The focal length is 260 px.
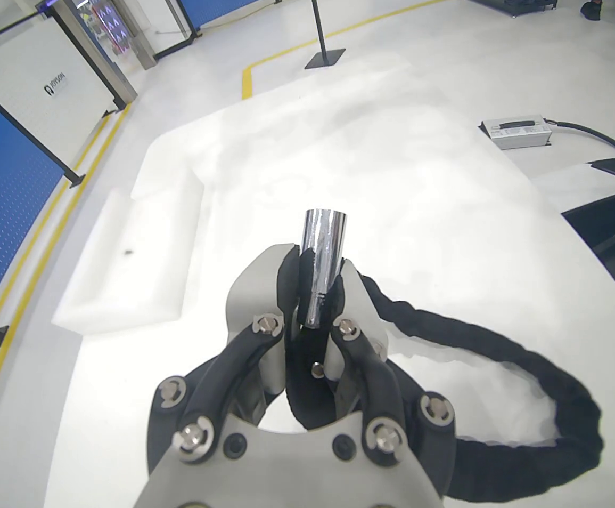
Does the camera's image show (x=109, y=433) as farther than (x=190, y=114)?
No

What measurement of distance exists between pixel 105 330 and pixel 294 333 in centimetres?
33.6

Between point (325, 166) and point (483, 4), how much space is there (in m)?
3.036

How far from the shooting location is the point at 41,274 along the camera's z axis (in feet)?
5.046

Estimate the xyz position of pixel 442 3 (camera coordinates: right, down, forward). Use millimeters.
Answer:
(1245, -2290, 2296)

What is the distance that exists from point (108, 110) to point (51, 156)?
51.15 inches

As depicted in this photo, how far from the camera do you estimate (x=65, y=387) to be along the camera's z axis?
0.982 m

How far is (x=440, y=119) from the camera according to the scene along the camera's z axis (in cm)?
38.6

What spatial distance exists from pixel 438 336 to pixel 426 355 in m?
0.019

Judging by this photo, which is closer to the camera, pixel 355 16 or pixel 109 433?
pixel 109 433

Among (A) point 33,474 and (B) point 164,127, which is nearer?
(A) point 33,474

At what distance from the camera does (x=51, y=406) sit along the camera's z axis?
94.3 centimetres

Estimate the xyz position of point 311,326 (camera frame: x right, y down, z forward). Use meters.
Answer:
(0.002, 0.031, 0.108)

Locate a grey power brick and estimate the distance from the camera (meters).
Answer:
(516, 134), 1.095 meters

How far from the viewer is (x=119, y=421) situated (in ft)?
0.800

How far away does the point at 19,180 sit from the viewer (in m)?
1.671

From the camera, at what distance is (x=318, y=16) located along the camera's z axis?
6.249 feet

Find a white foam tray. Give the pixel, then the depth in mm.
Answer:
(124,263), 361 mm

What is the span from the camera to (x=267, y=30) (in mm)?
3141
